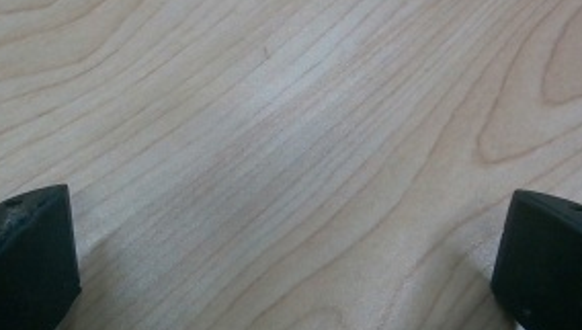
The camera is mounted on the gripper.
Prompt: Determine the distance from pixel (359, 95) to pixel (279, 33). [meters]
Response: about 0.030 meters

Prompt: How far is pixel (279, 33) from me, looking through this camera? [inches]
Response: about 5.1 inches

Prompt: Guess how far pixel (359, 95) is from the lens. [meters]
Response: about 0.123 meters

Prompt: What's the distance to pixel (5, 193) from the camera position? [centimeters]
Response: about 10.0 centimeters

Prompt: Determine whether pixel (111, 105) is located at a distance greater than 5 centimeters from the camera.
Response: yes

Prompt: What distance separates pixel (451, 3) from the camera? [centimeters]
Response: about 14.2 centimeters

